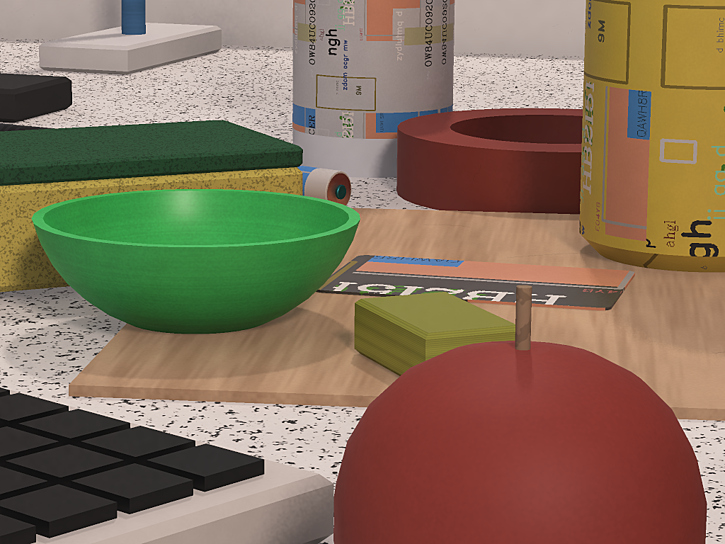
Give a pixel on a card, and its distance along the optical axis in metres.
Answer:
(480, 281), 0.672 metres

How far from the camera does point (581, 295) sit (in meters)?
0.654

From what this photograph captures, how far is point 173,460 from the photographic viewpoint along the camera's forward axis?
1.445 feet

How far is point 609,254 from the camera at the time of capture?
0.706 metres

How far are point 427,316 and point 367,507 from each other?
0.690 feet

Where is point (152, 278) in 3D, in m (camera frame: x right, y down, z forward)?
(-0.053, 0.002, 0.583)

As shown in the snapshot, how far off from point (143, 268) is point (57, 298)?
0.087m

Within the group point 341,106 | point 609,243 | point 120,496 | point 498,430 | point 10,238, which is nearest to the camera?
point 498,430

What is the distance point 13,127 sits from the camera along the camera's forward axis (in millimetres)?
876

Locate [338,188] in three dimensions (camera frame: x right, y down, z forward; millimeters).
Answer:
(-8, -28, 783)

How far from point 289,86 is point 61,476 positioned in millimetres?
738

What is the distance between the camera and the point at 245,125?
1.016m

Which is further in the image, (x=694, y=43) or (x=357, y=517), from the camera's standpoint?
(x=694, y=43)

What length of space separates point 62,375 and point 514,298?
142 millimetres

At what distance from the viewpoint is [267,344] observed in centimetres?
59.6

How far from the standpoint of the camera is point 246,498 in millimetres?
428

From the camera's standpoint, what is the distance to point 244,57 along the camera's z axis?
1283mm

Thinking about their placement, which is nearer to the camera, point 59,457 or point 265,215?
point 59,457
